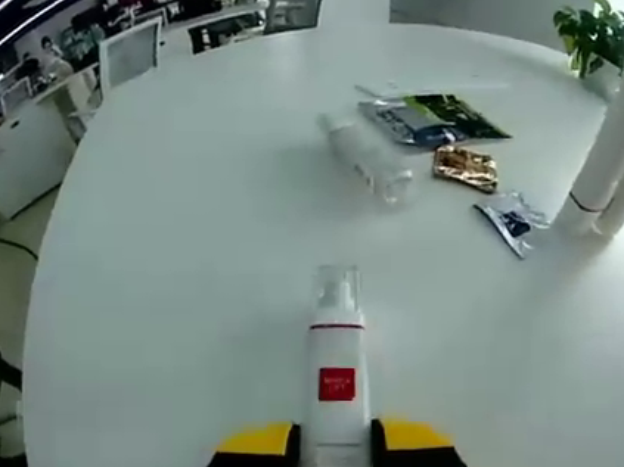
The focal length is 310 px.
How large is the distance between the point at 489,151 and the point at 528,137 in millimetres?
98

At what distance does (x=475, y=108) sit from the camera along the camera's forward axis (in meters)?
0.36

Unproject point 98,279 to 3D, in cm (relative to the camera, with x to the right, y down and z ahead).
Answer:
(-18.0, 3.1, 21.5)

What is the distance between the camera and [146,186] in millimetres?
292

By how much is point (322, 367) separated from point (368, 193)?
16.2 centimetres

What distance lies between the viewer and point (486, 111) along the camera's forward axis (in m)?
0.36

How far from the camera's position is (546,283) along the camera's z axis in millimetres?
176

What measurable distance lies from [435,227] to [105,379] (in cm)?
25.8

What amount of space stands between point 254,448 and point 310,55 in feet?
2.10

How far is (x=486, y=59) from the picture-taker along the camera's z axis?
1.913 feet

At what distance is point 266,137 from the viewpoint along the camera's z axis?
1.063ft

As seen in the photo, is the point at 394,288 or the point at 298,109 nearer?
the point at 394,288

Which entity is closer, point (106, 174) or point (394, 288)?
point (394, 288)

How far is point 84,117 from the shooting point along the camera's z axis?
4.523 ft

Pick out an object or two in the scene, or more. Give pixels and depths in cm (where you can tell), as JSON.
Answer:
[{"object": "white pump bottle", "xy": [337, 405], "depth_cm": 10.3}, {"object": "clear bottle", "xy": [368, 158]}, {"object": "white tabletop", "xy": [165, 252], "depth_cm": 22.5}]

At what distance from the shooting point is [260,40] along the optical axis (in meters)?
0.73

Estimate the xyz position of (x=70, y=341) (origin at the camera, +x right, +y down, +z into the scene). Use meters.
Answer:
(-0.190, 0.074, 0.177)

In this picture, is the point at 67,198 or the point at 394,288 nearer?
the point at 394,288
